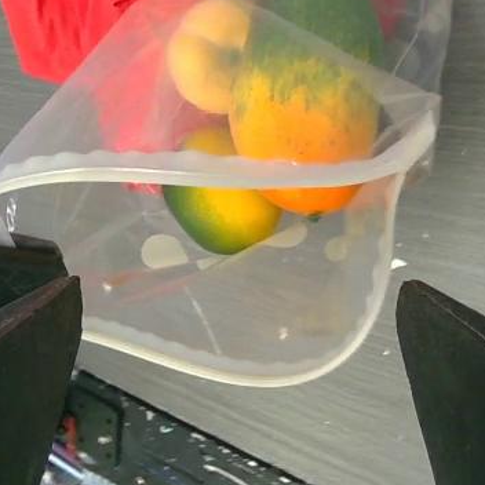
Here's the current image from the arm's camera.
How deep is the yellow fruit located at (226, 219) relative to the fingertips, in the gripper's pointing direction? It's 110 millimetres.
